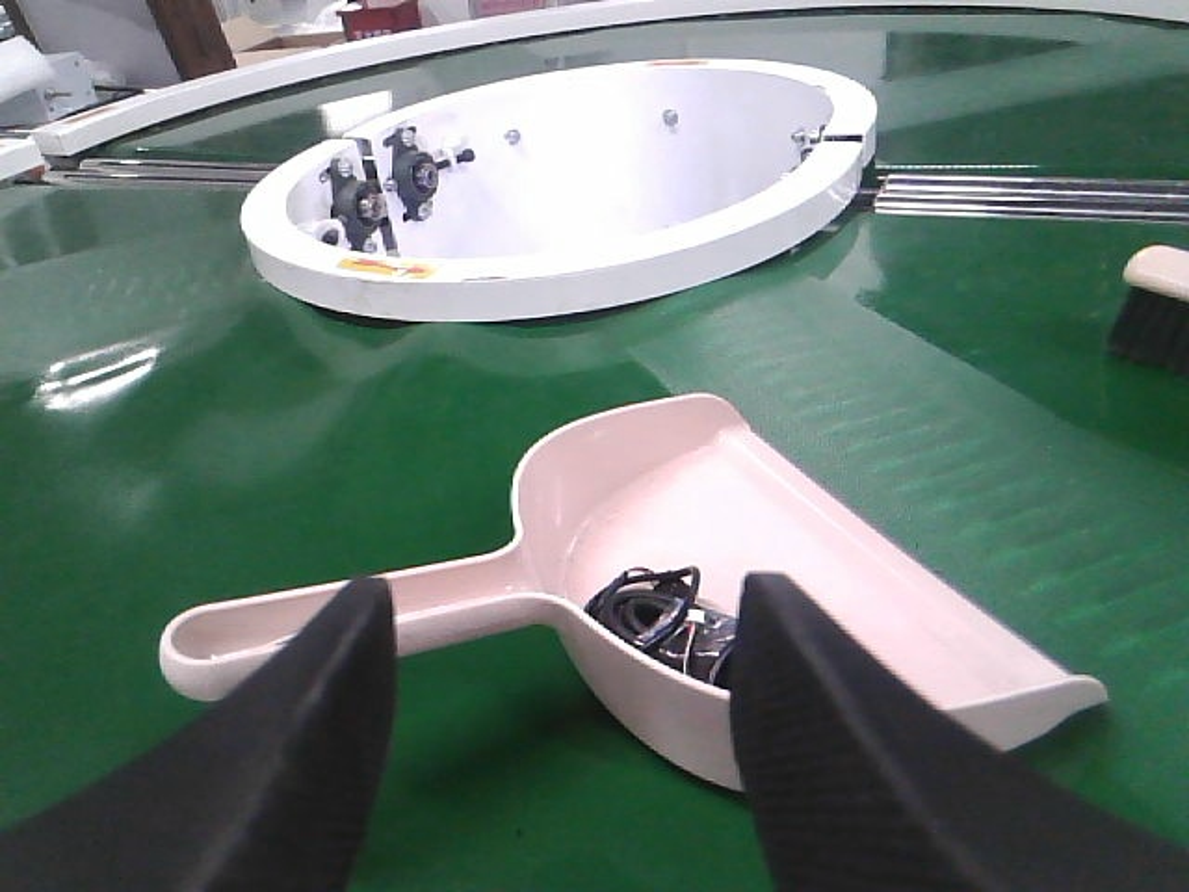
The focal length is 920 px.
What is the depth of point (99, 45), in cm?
186.5
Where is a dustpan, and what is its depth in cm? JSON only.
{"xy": [662, 484], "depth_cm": 46.7}
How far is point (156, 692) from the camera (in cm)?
39.8
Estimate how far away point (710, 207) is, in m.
1.120
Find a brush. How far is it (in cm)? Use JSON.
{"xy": [1149, 333], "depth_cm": 50.0}
